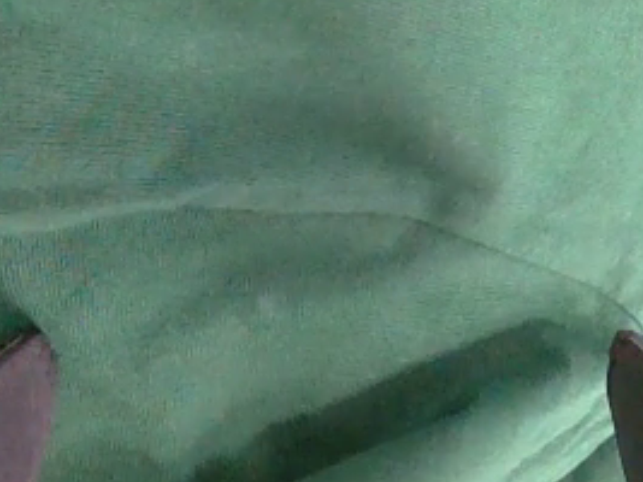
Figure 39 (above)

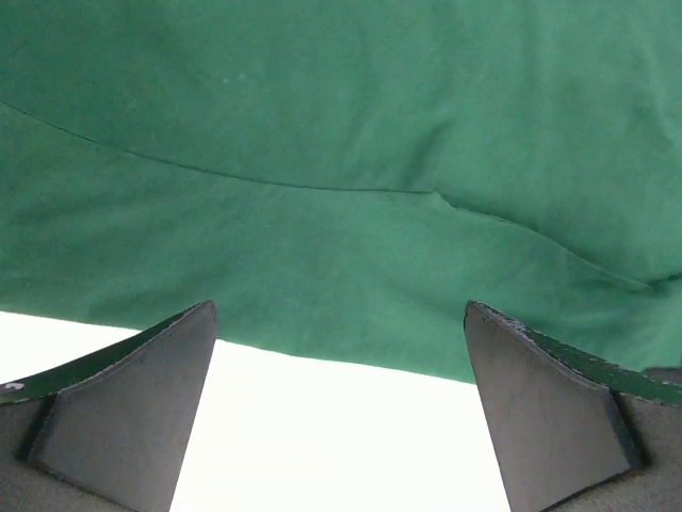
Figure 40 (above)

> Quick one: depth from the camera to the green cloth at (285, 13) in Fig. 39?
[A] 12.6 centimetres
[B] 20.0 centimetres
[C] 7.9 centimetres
A
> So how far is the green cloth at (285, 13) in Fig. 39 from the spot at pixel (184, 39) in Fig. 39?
1.4 centimetres
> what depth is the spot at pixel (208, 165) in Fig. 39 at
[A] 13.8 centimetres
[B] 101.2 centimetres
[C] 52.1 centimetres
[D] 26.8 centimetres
A
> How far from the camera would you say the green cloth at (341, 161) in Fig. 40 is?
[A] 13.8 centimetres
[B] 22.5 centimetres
B
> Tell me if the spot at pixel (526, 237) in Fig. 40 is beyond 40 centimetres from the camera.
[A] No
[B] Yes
A
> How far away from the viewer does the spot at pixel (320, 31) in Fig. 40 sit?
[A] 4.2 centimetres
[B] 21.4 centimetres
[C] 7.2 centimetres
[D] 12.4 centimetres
B
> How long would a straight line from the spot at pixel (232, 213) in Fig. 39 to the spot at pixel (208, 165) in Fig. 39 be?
1.3 centimetres
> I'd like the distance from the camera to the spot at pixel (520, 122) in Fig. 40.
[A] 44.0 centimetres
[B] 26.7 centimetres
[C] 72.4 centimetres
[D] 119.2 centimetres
B
